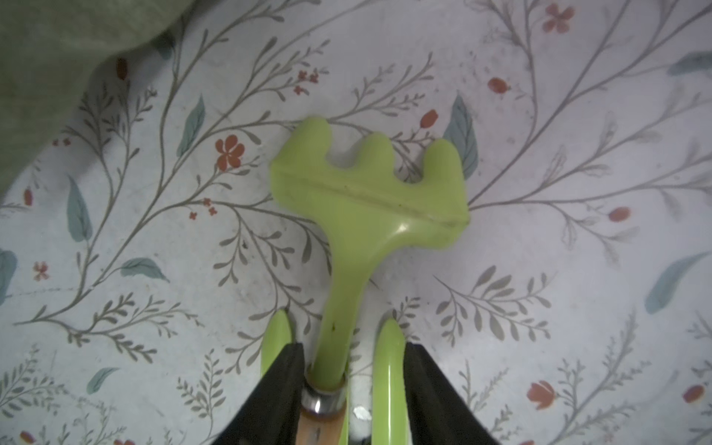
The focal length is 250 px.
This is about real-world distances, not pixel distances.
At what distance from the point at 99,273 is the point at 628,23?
0.885ft

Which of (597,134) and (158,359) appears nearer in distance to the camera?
(597,134)

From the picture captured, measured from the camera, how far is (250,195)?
4.79 inches

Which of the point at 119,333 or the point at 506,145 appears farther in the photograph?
the point at 119,333

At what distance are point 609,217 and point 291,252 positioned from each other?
5.53 inches

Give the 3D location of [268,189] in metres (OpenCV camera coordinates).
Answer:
(-0.041, -0.013, 0.121)

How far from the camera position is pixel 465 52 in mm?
108

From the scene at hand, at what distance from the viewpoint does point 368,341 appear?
11.9 cm

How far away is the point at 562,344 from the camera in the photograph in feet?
0.362

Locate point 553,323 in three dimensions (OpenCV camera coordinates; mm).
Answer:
(89, 44, 110)

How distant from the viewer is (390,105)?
11.2cm

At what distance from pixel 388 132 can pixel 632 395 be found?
15.2 centimetres

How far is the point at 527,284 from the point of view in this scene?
110 mm

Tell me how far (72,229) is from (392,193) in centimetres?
17.1

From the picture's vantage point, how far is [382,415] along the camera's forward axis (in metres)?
0.111

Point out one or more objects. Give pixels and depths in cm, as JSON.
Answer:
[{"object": "rake", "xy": [366, 200], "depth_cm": 8.9}]

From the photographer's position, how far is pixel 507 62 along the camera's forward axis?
4.18 inches
